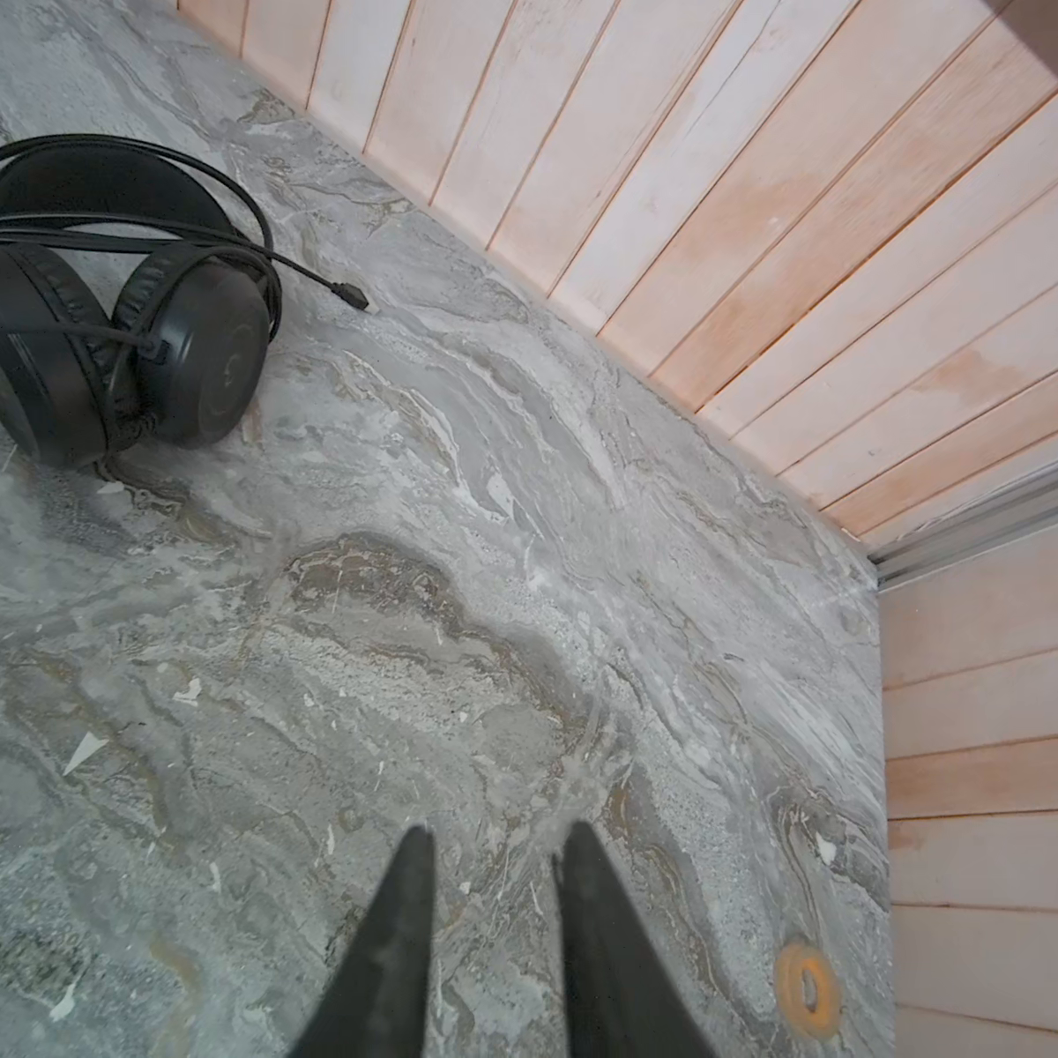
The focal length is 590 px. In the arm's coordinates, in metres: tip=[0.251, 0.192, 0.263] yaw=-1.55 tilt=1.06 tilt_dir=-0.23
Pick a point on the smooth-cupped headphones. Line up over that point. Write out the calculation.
Smooth-cupped headphones: pixel (86, 380)
Spot straight below the gripper: (273, 884)
Error right in the picture ≈ -0.126 m
Error up in the picture ≈ 0.185 m
Picture right, in the arm's axes = (cos(yaw), sin(yaw)) = (cos(-1.55), sin(-1.55)) = (0.021, -1.000)
Picture up, in the arm's axes = (-sin(yaw), cos(yaw)) = (1.000, 0.021)
Move = error right * picture right + error up * picture up = -0.126 * (0.021, -1.000) + 0.185 * (1.000, 0.021) = (0.182, 0.130) m
Target = tip + move = (0.251, 0.192) + (0.182, 0.130) = (0.433, 0.322) m
Length of the move = sqrt(0.182^2 + 0.130^2) = 0.224 m
Already lined up (within 0.02 m)? 0.224 >= 0.02, so no
